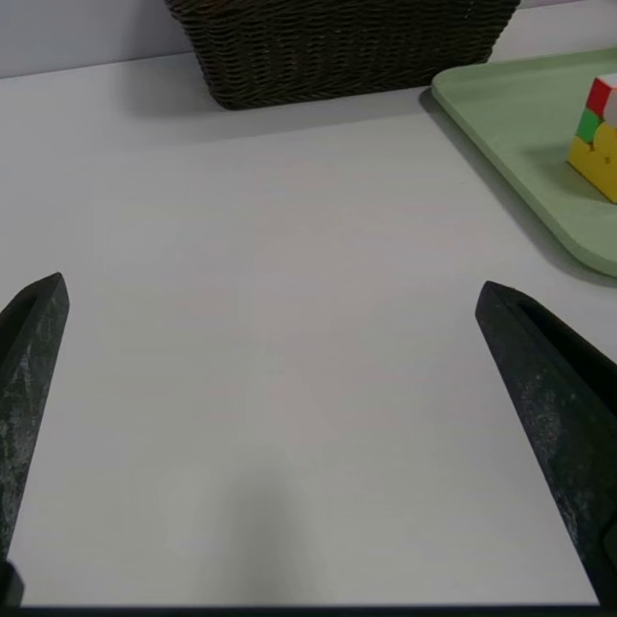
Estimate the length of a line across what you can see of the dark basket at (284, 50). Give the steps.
Actual size ~ 24.0 cm
Opposite edges: (196, 54), (488, 54)
Size in pixels = 488 - 196 = 292 px
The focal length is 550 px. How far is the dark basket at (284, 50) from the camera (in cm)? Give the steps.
Distance from the camera = focal length * actual size / size in pixels = 550 * 24.0 / 292 = 45.2 cm
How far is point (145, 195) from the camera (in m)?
0.386
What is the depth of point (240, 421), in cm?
24.3
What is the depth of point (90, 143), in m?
0.455
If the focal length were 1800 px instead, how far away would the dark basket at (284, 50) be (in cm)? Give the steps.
Distance from the camera = focal length * actual size / size in pixels = 1800 * 24.0 / 292 = 147.9 cm
